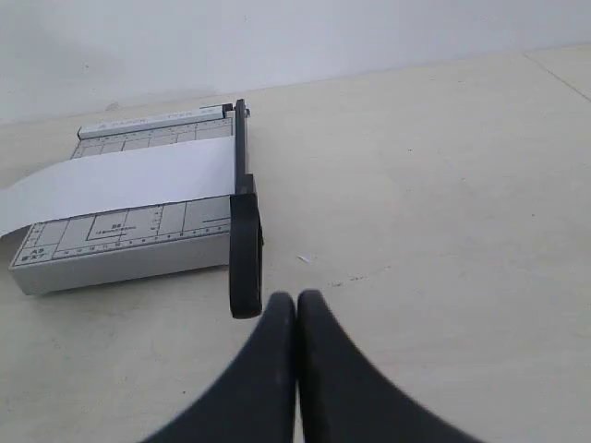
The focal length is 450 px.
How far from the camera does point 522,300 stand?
0.315m

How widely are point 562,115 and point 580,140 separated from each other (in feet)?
0.172

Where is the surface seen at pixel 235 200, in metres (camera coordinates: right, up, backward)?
(-0.042, 0.001, -0.328)

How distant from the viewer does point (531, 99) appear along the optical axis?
0.536 metres

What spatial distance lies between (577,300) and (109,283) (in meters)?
0.350

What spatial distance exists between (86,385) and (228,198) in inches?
6.74

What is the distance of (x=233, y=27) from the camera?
1.988 feet

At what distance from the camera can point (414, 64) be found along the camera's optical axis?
653mm

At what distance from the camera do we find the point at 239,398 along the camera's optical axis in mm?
71

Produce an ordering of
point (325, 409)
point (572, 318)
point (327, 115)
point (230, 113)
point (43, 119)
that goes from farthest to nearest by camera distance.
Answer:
point (43, 119) > point (327, 115) > point (230, 113) > point (572, 318) > point (325, 409)

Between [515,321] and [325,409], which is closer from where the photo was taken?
[325,409]

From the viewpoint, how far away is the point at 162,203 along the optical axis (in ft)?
1.293

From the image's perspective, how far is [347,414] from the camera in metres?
0.065

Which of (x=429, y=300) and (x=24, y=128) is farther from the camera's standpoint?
(x=24, y=128)

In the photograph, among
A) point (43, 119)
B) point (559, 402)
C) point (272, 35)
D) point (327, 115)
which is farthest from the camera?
point (43, 119)

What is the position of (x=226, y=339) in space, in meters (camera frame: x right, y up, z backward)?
(-0.047, -0.096, -0.319)

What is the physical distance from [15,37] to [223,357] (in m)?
0.535

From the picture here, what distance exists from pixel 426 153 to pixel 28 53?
1.744 ft

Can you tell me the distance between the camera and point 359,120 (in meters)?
0.548

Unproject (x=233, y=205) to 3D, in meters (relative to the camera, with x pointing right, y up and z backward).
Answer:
(-0.043, -0.002, -0.325)

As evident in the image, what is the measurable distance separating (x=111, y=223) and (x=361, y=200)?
22.0cm

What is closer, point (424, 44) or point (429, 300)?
point (429, 300)

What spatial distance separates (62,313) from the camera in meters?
0.358
